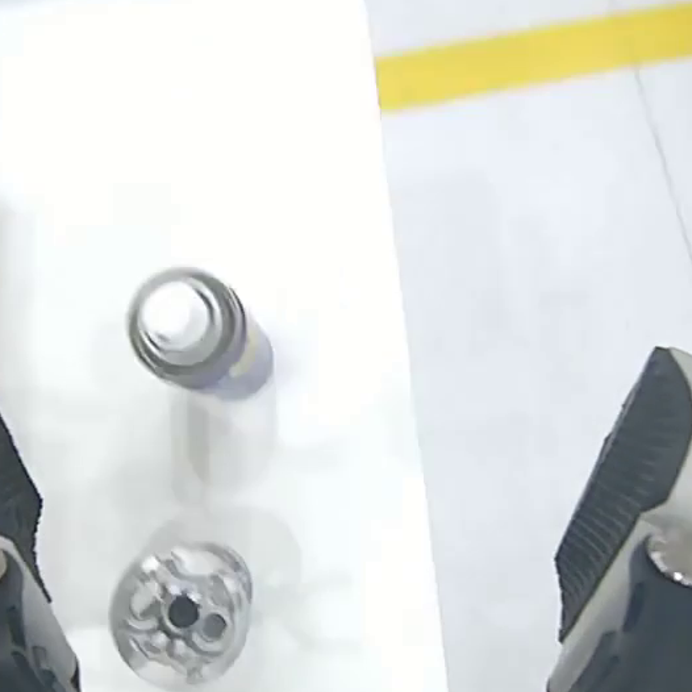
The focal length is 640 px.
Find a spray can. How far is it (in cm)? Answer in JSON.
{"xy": [194, 332], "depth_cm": 22.4}
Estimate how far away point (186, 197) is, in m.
0.339
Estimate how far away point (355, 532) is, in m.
0.314
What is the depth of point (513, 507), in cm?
85.0
